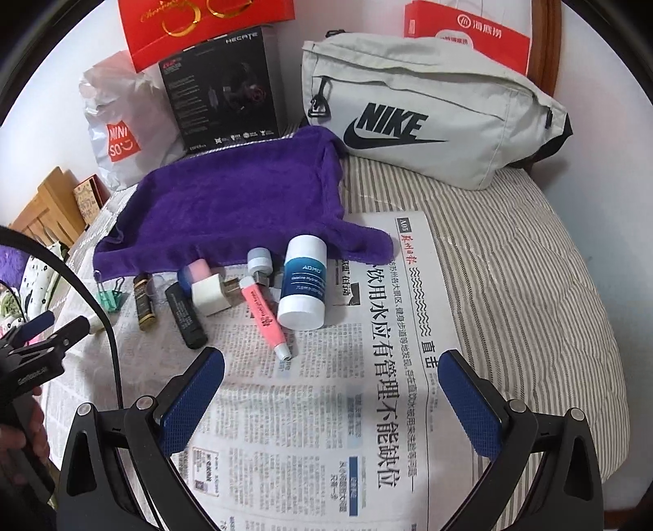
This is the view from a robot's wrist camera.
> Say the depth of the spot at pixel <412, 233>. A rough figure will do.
roughly 10 inches
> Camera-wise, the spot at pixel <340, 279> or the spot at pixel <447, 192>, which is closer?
the spot at pixel <340, 279>
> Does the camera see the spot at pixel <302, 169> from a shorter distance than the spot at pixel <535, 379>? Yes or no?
no
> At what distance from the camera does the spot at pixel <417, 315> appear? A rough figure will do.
roughly 8 inches
